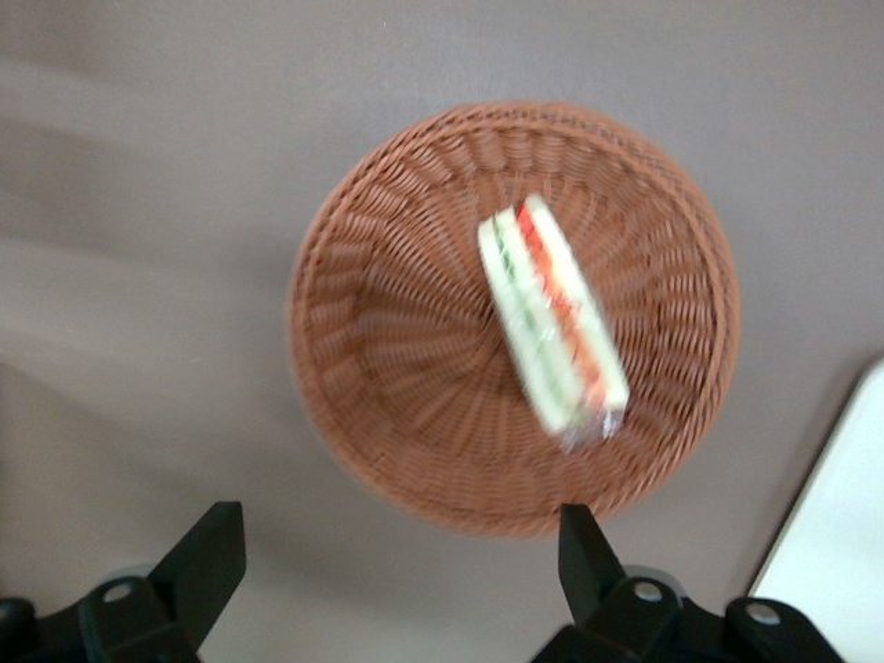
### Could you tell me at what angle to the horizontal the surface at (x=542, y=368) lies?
42°

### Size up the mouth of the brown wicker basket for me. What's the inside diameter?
27 centimetres

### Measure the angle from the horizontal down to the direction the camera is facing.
75°

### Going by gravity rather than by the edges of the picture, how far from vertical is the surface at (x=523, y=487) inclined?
39°

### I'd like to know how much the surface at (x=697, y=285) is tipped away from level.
62°

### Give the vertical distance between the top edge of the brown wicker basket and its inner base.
5 centimetres

